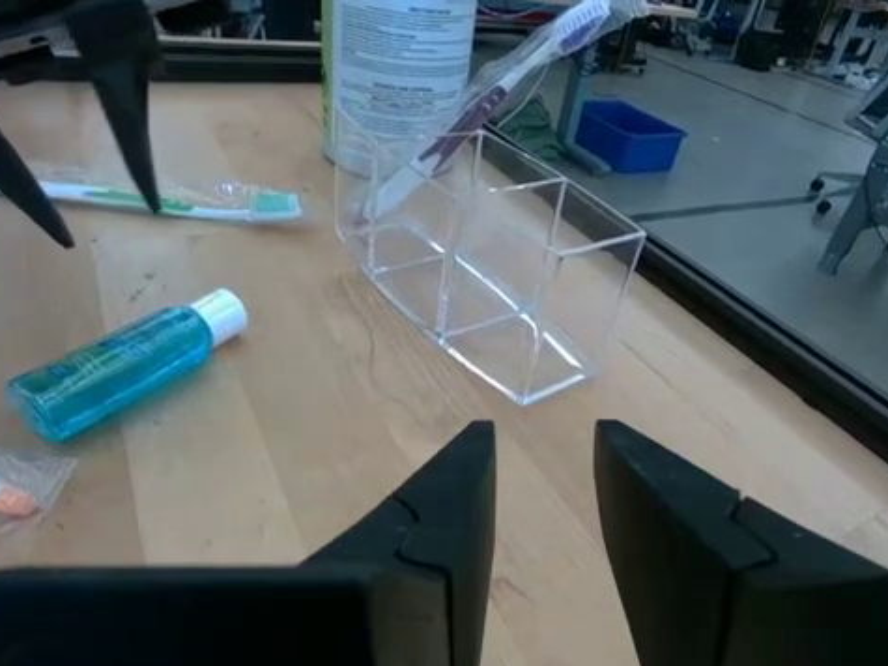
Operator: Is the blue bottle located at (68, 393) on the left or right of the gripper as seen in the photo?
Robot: Left
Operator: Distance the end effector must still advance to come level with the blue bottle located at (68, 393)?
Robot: About 10.1 cm
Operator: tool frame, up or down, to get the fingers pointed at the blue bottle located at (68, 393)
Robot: Down
